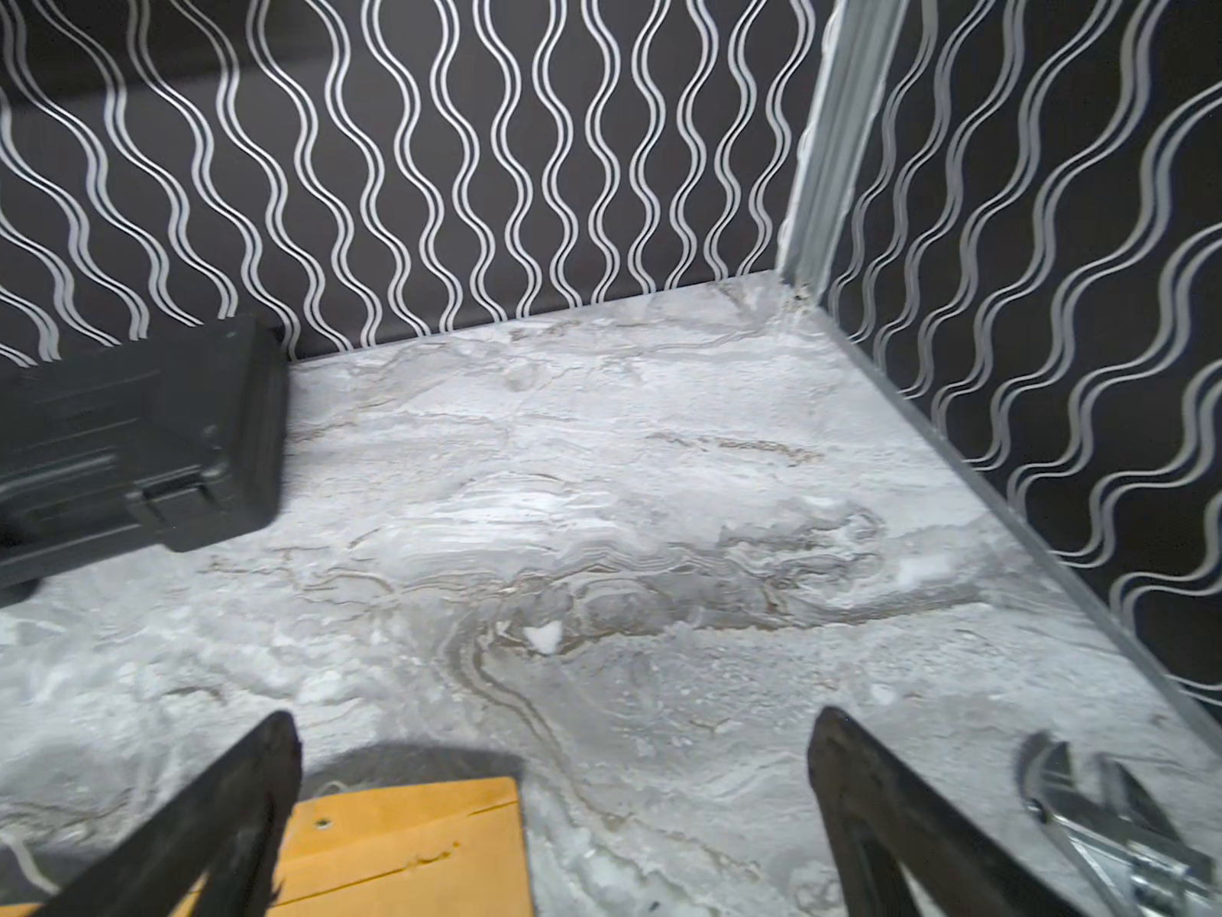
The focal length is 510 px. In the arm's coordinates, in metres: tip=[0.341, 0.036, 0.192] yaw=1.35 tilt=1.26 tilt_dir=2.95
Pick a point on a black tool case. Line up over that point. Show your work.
Black tool case: pixel (115, 450)
Spot straight below the gripper: (593, 897)
Error right in the picture ≈ -0.312 m
Error up in the picture ≈ 0.211 m
Picture right, in the arm's axes = (cos(yaw), sin(yaw)) = (cos(1.35), sin(1.35)) = (0.219, 0.976)
Picture up, in the arm's axes = (-sin(yaw), cos(yaw)) = (-0.976, 0.219)
Move = error right × picture right + error up × picture up = -0.312 × (0.219, 0.976) + 0.211 × (-0.976, 0.219) = (-0.274, -0.258) m
Target = tip + move = (0.341, 0.036) + (-0.274, -0.258) = (0.067, -0.222) m
Length of the move = √((-0.274)² + (-0.258)²) = 0.376 m
Lined up already (within 0.02 m)? 0.376 ≥ 0.02, so no
